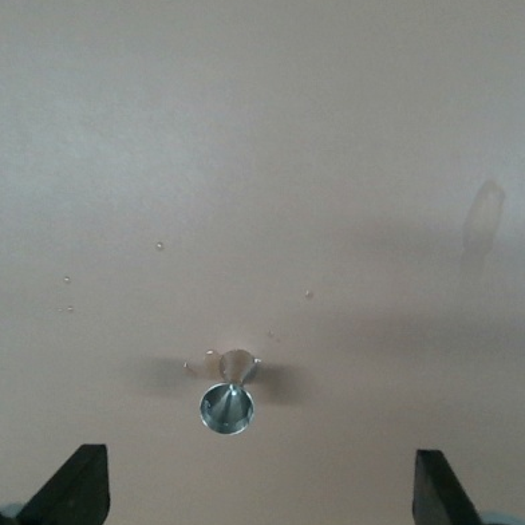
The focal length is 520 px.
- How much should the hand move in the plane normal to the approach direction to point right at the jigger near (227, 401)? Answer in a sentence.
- Move 50 mm to the left and 75 mm down.
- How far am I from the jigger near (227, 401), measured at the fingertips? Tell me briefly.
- approx 309 mm
